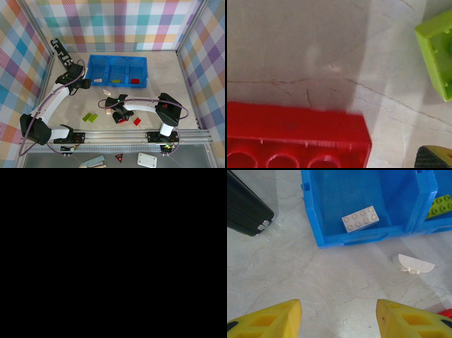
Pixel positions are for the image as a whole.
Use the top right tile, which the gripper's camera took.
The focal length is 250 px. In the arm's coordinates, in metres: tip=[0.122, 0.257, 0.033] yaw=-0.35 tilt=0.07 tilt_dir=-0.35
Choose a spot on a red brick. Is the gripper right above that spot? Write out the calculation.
Red brick: pixel (283, 150)
Going straight down, the gripper lands at: (316, 158)
Offset right in the picture ≈ -0.012 m
Offset up in the picture ≈ 0.004 m
Picture right, in the arm's axes = (cos(yaw), sin(yaw)) = (cos(-0.35), sin(-0.35)) = (0.939, -0.343)
Picture up, in the arm's axes = (-sin(yaw), cos(yaw)) = (0.343, 0.939)
Move = offset right × picture right + offset up × picture up = -0.012 × (0.939, -0.343) + 0.004 × (0.343, 0.939) = (-0.010, 0.008) m
Target = tip + move = (0.122, 0.257) + (-0.010, 0.008) = (0.112, 0.265) m
Length of the move = √((-0.010)² + 0.008²) = 0.013 m
Lined up (within 0.02 m)? 0.013 < 0.02, so yes
